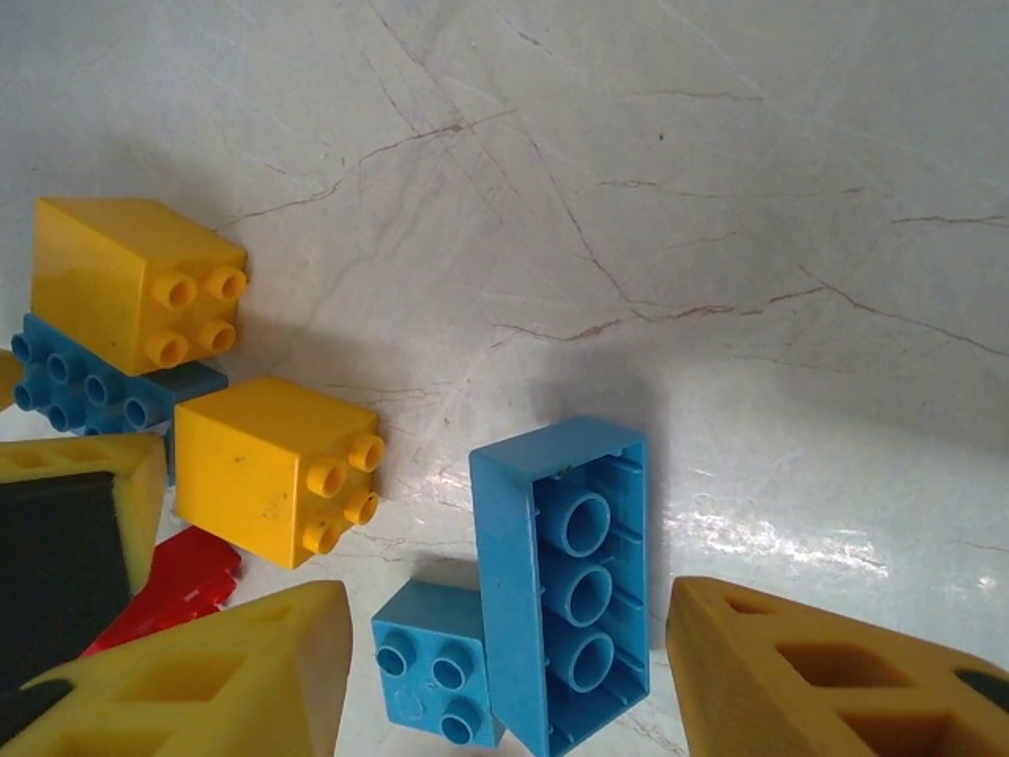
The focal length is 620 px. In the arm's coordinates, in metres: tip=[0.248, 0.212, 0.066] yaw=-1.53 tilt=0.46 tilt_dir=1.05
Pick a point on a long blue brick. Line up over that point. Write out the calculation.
Long blue brick: pixel (568, 585)
Spot straight below the gripper: (564, 533)
Gap right in the image: about 0.001 m
Gap up in the image: about -0.011 m
Image right, in the arm's axes = (cos(yaw), sin(yaw)) = (cos(-1.53), sin(-1.53)) = (0.041, -0.999)
Image up, in the arm's axes = (-sin(yaw), cos(yaw)) = (0.999, 0.041)
Move = gap right * image right + gap up * image up = 0.001 * (0.041, -0.999) + (-0.011) * (0.999, 0.041) = (-0.011, -0.001) m
Target = tip + move = (0.248, 0.212) + (-0.011, -0.001) = (0.237, 0.211) m
Distance to move = sqrt((-0.011)^2 + (-0.001)^2) = 0.011 m
Lined up already (within 0.02 m)? 0.011 < 0.02, so yes
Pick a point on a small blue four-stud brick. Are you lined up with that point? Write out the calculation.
Small blue four-stud brick: pixel (429, 664)
Spot straight below the gripper: (564, 533)
Gap right in the image: about -0.037 m
Gap up in the image: about -0.047 m
Image right, in the arm's axes = (cos(yaw), sin(yaw)) = (cos(-1.53), sin(-1.53)) = (0.041, -0.999)
Image up, in the arm's axes = (-sin(yaw), cos(yaw)) = (0.999, 0.041)
Move = gap right * image right + gap up * image up = -0.037 * (0.041, -0.999) + (-0.047) * (0.999, 0.041) = (-0.048, 0.035) m
Target = tip + move = (0.248, 0.212) + (-0.048, 0.035) = (0.200, 0.247) m
Distance to move = sqrt((-0.048)^2 + 0.035^2) = 0.059 m
Lined up (within 0.02 m)? 0.059 >= 0.02, so no
